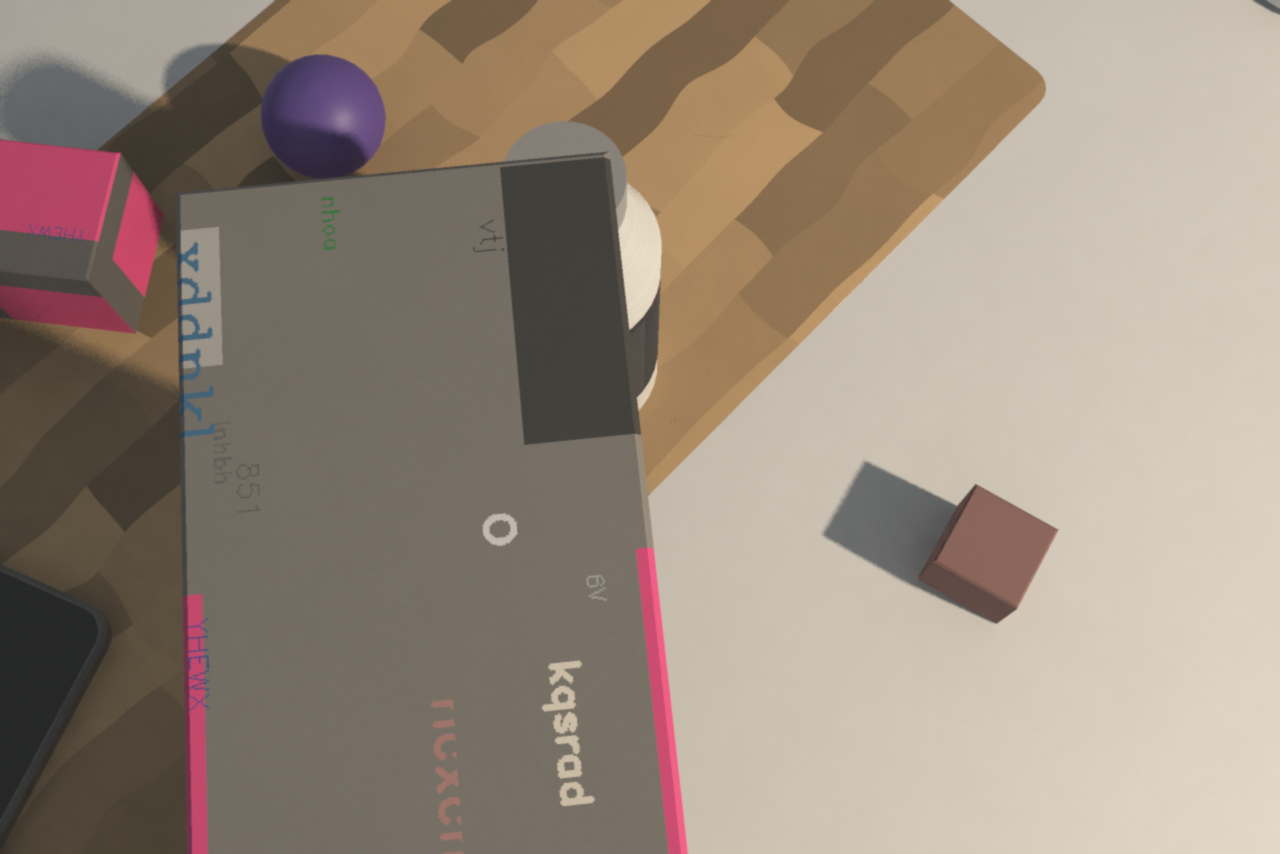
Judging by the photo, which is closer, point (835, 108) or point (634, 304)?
point (634, 304)

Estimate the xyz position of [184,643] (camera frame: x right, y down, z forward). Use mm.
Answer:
(-53, 25, 174)

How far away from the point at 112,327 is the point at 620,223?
20.3cm

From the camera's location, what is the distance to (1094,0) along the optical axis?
0.52 meters

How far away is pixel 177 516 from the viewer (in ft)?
1.54

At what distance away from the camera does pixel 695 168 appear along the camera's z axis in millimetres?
504

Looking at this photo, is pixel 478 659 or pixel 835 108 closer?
pixel 478 659

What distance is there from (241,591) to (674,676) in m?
0.29

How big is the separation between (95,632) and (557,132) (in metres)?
0.21

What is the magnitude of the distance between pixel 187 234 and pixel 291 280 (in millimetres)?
15

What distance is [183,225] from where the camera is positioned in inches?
7.45

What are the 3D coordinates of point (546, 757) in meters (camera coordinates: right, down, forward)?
(-0.011, 0.038, 0.170)

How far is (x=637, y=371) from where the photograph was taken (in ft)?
1.45

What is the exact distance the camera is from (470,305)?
18.6 centimetres

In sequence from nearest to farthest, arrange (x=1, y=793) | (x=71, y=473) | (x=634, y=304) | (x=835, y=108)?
(x=634, y=304)
(x=1, y=793)
(x=71, y=473)
(x=835, y=108)

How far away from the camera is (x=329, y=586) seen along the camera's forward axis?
0.18m

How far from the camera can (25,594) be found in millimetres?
453
